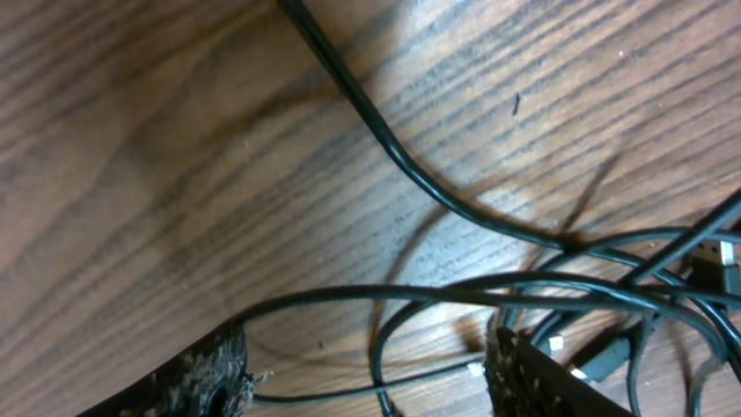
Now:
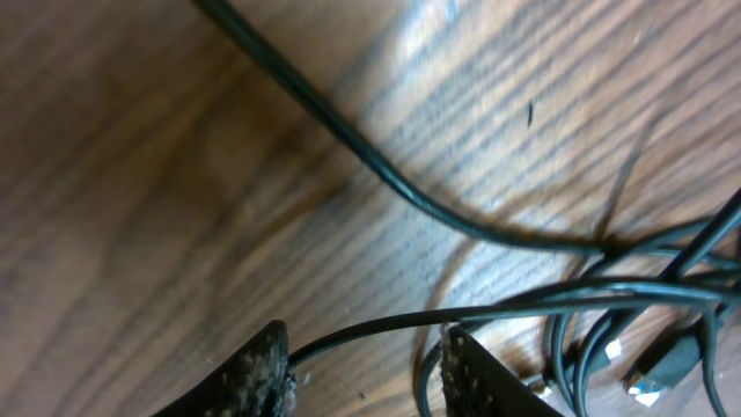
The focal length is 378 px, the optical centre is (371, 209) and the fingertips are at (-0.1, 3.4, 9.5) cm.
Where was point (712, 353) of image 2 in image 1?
[639, 355]
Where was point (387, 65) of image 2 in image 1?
[395, 34]
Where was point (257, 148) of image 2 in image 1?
[266, 89]
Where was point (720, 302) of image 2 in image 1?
[655, 311]
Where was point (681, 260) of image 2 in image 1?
[638, 271]
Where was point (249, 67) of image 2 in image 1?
[272, 10]
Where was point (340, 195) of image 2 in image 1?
[335, 147]
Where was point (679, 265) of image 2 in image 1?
[634, 275]
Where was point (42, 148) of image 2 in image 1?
[68, 52]
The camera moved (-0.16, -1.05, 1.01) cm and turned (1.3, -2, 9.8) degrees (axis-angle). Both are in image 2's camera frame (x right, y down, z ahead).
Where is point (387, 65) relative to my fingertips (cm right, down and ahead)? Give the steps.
Match in image 1: (395, 34)
Lens distortion: small
Corrected for the turn = (395, 34) rotated by (-1.3, 2, -9.8) degrees = (379, 41)
Parallax in y = 41 - 65 = -24 px
Pixels from centre = 41 - 209 = -168 px
Depth = (focal length × move down - pixels from centre × move ahead) / parallax = (378 × (-1.05) - (-168) × 1.01) / (-24) = (-396.9 - (-169.68)) / (-24) = -227.22 / (-24) = 9.5 cm
Right of the camera = (x - centre x) × depth / focal length = (387 - 371) × 9.5 / 378 = 0.4 cm
Down from the camera = (y - centre y) × depth / focal length = (65 - 209) × 9.5 / 378 = -3.6 cm
From the fingertips = (right, down, depth) - fingertips = (0.4, -3.6, 9.5) - (-0.1, 3.4, 9.5) = (0.5, -7.0, 0.0) cm
Between the fingers? no
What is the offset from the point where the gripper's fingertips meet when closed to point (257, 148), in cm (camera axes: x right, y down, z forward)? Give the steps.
Match in image 1: (266, 89)
Lens distortion: small
Corrected for the turn = (266, 89) rotated by (-1.3, 2, -9.8) degrees = (263, 118)
Parallax in y = 118 - 148 = -30 px
Pixels from centre = 118 - 209 = -91 px
Depth = (focal length × move down - pixels from centre × move ahead) / parallax = (378 × (-1.05) - (-91) × 1.01) / (-30) = (-396.9 - (-91.91)) / (-30) = -304.99 / (-30) = 10.2 cm
Right of the camera = (x - centre x) × depth / focal length = (257 - 371) × 10.2 / 378 = -3.1 cm
Down from the camera = (y - centre y) × depth / focal length = (148 - 209) × 10.2 / 378 = -1.6 cm
From the fingertips = (right, down, depth) - fingertips = (-3.1, -1.6, 10.2) - (-0.1, 3.4, 9.5) = (-3.0, -5.0, 0.7) cm
Between the fingers? no
